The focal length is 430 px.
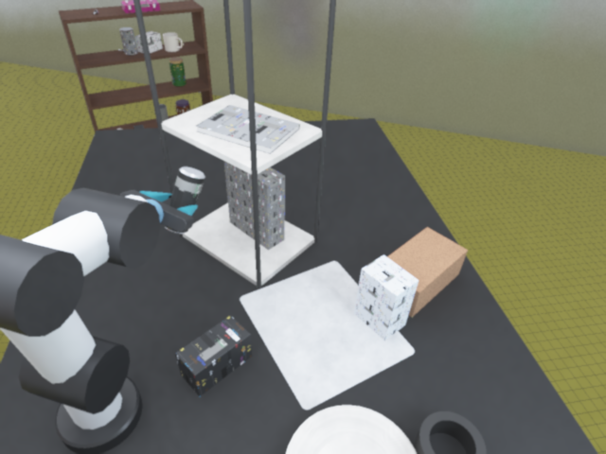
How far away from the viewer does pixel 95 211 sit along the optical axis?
0.628 meters

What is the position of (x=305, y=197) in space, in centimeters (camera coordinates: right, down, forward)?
(0.7, -9.1, 131.9)

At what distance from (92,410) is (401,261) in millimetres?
673

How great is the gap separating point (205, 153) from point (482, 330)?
103.4cm

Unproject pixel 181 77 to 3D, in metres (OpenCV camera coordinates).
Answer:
(-0.686, -0.846, 2.427)

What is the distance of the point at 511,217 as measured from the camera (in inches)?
105.86

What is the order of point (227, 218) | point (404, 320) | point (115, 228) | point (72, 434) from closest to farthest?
point (115, 228)
point (72, 434)
point (404, 320)
point (227, 218)

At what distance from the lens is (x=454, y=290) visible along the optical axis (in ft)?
3.423

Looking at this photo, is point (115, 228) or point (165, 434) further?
point (165, 434)

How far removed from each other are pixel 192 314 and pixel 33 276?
503 millimetres

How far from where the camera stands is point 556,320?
6.792 feet

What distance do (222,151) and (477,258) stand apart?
1921 mm

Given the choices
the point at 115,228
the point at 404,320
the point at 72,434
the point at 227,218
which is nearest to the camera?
the point at 115,228

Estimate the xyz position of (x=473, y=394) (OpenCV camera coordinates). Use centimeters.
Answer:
(33.2, 32.6, 83.5)

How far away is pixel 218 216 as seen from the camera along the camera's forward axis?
3.964ft

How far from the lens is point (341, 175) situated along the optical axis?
1.420m

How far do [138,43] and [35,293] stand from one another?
210.7 centimetres

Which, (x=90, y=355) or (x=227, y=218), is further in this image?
(x=227, y=218)

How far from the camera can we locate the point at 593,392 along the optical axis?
5.856 feet

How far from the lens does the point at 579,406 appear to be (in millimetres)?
1734

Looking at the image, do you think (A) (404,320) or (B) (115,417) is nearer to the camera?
(B) (115,417)

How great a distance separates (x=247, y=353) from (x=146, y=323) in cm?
24.4

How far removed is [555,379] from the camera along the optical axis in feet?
5.979
